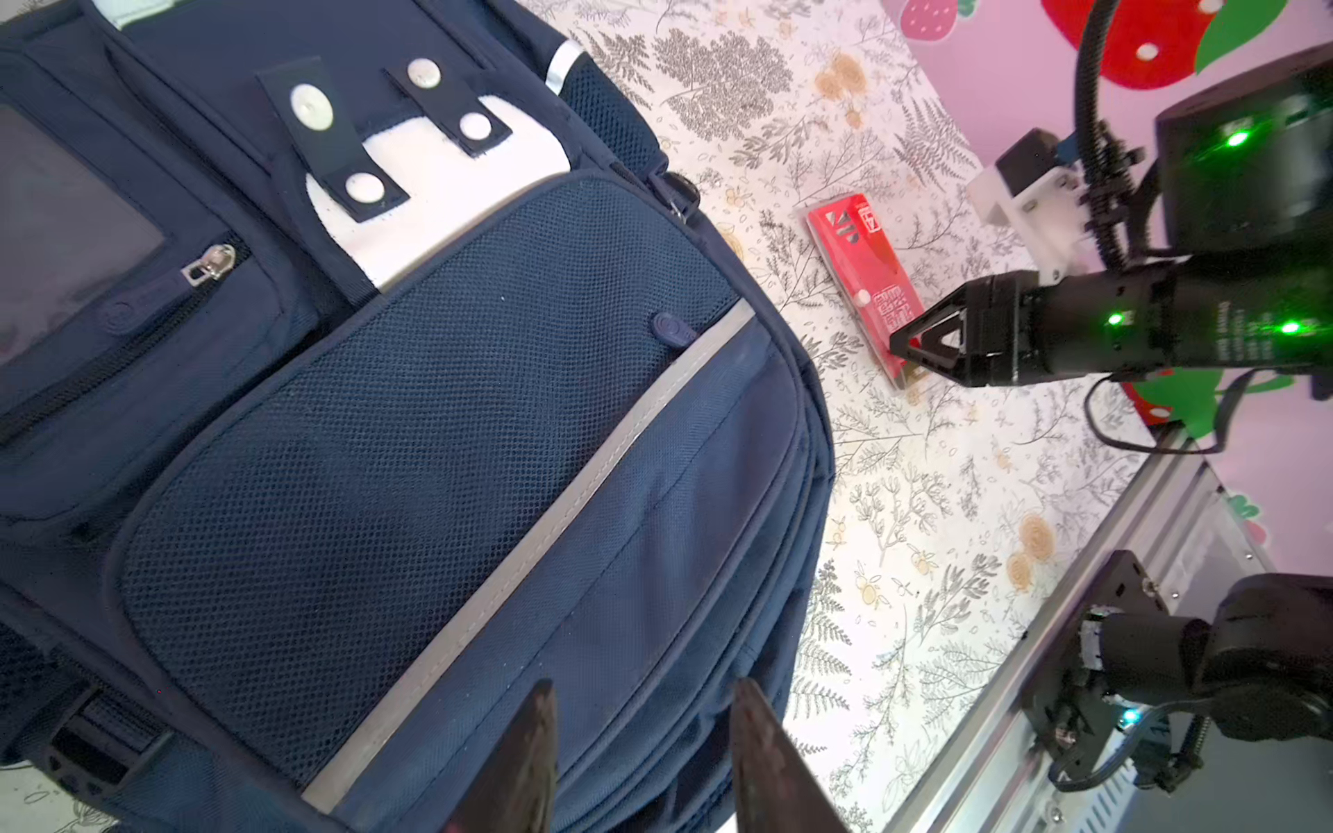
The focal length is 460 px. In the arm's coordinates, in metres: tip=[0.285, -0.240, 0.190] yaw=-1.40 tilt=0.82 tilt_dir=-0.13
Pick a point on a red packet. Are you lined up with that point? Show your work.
Red packet: pixel (868, 270)
Where the gripper would land if lowered vertically: (577, 662)
Offset right in the picture ≈ 0.257 m
Offset up in the picture ≈ 0.267 m
Picture right, in the arm's axes = (cos(yaw), sin(yaw)) = (cos(-1.40), sin(-1.40)) = (0.170, -0.985)
Picture up, in the arm's axes = (-sin(yaw), cos(yaw)) = (0.985, 0.170)
Move = offset right · picture right + offset up · picture up = 0.257 · (0.170, -0.985) + 0.267 · (0.985, 0.170) = (0.307, -0.208) m
Goal = tip + move = (0.285, -0.240) + (0.307, -0.208) = (0.592, -0.448) m
Distance to move = √(0.307² + (-0.208)²) = 0.371 m
Lined up (within 0.02 m)? 0.371 ≥ 0.02, so no
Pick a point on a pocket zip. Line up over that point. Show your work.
Pocket zip: pixel (224, 255)
Where the gripper would land if lowered vertically: (577, 662)
Offset right in the picture ≈ -0.137 m
Offset up in the picture ≈ 0.138 m
Picture right, in the arm's axes = (cos(yaw), sin(yaw)) = (cos(-1.40), sin(-1.40)) = (0.170, -0.985)
Picture up, in the arm's axes = (-sin(yaw), cos(yaw)) = (0.985, 0.170)
Move = offset right · picture right + offset up · picture up = -0.137 · (0.170, -0.985) + 0.138 · (0.985, 0.170) = (0.113, 0.158) m
Goal = tip + move = (0.285, -0.240) + (0.113, 0.158) = (0.398, -0.082) m
Distance to move = √(0.113² + 0.158²) = 0.194 m
Lined up before the move (within 0.02 m)? 0.194 ≥ 0.02, so no
